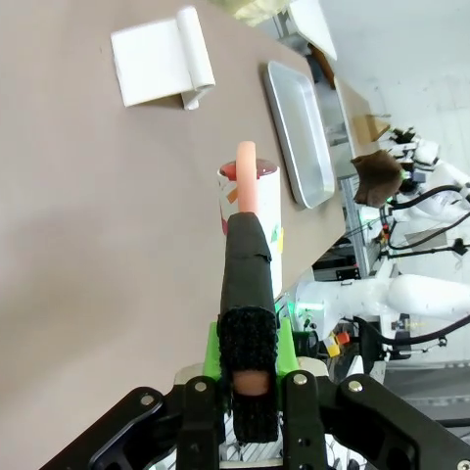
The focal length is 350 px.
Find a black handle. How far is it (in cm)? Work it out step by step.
Position in the image: (246, 284)
Opposite edges: (225, 265), (269, 265)
Size in pixels = 269 − 225 = 44 px
True size ≈ 1.8 cm
Depth = focal length × true size / size in pixels = 350 × 1.8 / 44 = 14.3 cm
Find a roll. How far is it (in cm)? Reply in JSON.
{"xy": [146, 64], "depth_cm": 37.7}
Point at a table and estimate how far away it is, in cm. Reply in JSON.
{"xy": [41, 225], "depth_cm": 28.7}
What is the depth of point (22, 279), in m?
0.266
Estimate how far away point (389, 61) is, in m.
3.393
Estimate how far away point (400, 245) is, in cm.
261.1
